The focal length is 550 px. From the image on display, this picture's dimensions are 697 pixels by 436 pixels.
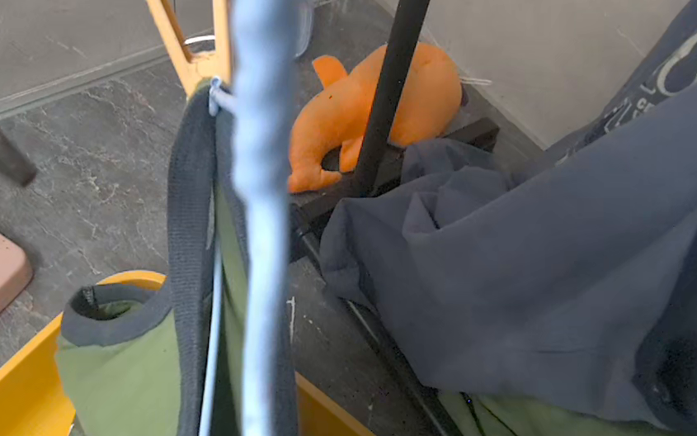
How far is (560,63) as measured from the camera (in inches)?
26.84

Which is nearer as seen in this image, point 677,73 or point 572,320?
point 572,320

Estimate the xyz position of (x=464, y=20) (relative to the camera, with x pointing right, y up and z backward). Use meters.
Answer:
(0.145, 0.238, -0.758)

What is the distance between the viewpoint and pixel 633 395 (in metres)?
0.216

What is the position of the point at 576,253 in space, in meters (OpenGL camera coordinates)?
(0.093, -0.015, -0.244)

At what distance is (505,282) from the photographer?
0.288 m

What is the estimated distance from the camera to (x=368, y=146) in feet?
1.683

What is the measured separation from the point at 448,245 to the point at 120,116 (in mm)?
447

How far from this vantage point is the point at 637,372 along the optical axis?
0.212m

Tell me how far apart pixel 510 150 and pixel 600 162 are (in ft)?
1.594

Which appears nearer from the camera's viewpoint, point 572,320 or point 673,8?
point 572,320

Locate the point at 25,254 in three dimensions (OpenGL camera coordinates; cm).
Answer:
(-30.7, -3.3, -49.2)

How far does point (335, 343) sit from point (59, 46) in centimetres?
48.4

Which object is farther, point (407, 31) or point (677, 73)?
point (407, 31)

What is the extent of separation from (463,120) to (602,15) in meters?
0.172

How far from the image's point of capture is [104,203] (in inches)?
21.31

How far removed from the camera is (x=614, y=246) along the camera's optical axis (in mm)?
226

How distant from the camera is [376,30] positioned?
2.575 ft

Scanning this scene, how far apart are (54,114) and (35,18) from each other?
0.375 ft

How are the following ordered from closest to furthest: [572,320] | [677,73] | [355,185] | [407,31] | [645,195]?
[645,195], [572,320], [677,73], [407,31], [355,185]

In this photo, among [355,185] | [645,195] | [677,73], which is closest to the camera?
[645,195]

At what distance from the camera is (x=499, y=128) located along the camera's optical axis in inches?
26.02

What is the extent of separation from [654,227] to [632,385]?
5.5 cm
